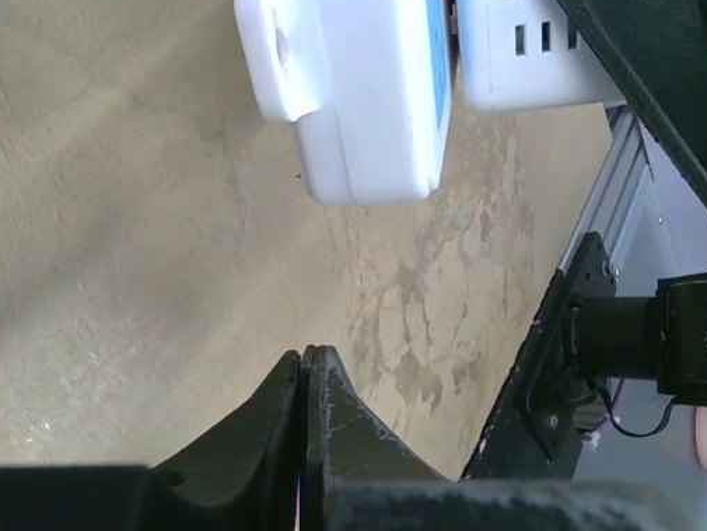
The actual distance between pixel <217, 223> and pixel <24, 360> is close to 8.7 cm.
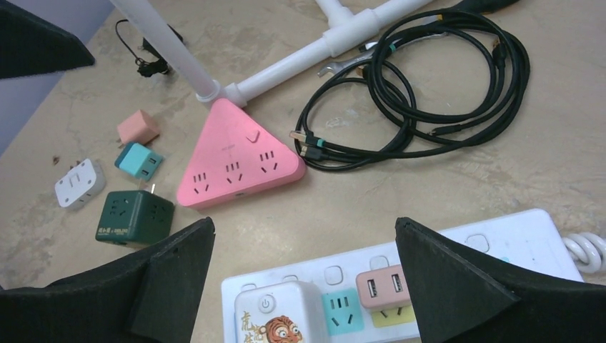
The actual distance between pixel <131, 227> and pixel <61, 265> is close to 17.3 cm.
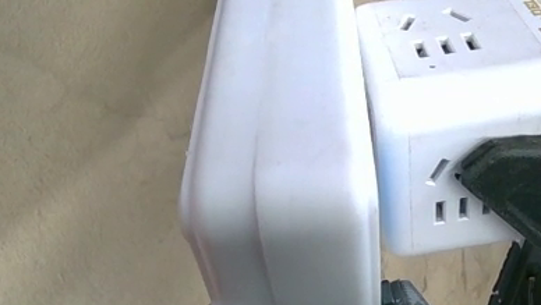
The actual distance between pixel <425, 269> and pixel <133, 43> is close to 23.9 cm.
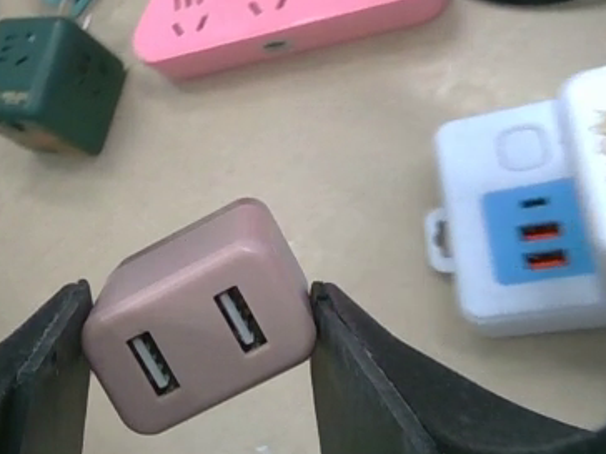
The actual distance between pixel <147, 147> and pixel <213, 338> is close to 25.8 cm.
